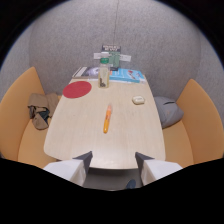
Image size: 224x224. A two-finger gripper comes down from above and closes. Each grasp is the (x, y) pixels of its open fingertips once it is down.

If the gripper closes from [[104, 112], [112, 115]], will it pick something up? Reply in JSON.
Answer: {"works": true}

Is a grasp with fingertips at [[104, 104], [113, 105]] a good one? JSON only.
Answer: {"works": false, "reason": "slips"}

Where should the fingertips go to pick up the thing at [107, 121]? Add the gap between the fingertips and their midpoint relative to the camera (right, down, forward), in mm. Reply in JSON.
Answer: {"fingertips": [[103, 116], [113, 118]], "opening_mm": 40, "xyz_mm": [-15, 18, 334]}

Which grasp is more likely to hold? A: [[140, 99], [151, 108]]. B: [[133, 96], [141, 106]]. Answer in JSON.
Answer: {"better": "B", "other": "finger_hits_object"}

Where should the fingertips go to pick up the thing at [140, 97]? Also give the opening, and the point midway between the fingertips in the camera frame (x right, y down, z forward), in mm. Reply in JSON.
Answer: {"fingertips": [[130, 97], [146, 103]], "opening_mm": 82, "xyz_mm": [130, -60, 416]}

